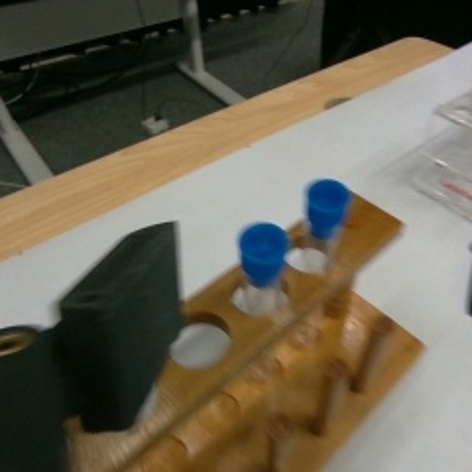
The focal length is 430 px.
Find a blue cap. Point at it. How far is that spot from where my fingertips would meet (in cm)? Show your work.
Where the fingertips would meet: pixel (323, 265), depth ≈ 11.4 cm
Blue cap: pixel (262, 240), depth ≈ 13.8 cm
Forward = object depth − fingertip depth = 13.8 − 11.4 = 2.4 cm
Right of the fingertips ≈ -1.8 cm
Down from the fingertips ≈ -0.6 cm
Distance = √(forward² + right² + down²) = √(2.4² + (-1.8)² + (-0.6)²) = 3.1 cm
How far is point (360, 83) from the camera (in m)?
0.526
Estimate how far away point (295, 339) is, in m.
0.233
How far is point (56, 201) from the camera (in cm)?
35.9
